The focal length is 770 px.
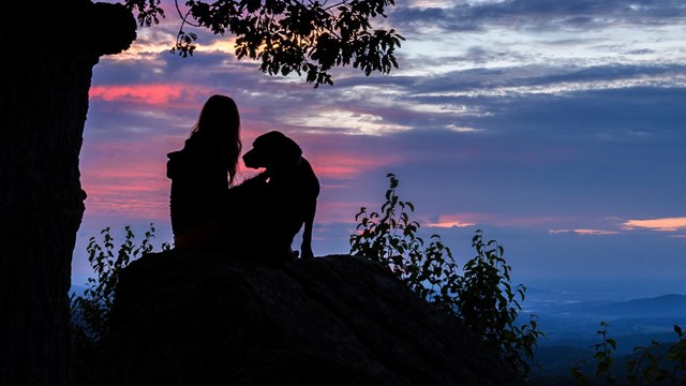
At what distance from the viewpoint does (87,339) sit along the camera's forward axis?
15.8 metres

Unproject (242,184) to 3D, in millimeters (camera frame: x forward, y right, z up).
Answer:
(8156, -1067, 86)

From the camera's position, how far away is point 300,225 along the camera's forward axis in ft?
27.3

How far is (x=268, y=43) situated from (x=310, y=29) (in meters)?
1.06

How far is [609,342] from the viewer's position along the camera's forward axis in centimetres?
910

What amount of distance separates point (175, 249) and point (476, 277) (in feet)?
20.1

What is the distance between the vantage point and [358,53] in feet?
40.0

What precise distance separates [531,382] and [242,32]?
7520 millimetres

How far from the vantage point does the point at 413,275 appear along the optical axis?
41.4 ft

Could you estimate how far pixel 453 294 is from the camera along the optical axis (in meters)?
12.9

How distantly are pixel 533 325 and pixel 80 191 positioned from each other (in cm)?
712

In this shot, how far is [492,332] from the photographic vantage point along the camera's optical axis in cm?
1269

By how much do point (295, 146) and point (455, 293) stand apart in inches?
228

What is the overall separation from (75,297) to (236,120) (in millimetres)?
11656

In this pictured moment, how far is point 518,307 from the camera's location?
12.0 m

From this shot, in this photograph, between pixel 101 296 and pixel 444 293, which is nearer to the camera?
pixel 444 293

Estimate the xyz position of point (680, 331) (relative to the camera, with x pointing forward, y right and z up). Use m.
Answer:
(8.83, 3.88, -1.60)

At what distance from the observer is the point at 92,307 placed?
16.8 m

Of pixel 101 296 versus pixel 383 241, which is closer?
pixel 383 241

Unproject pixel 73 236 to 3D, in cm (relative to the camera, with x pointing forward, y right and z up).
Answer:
(873, -307, -49)

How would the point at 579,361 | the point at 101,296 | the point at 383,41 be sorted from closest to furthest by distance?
1. the point at 579,361
2. the point at 383,41
3. the point at 101,296

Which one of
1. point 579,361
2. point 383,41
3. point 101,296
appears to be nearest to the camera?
point 579,361

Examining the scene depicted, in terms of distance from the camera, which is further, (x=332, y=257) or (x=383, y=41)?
(x=383, y=41)
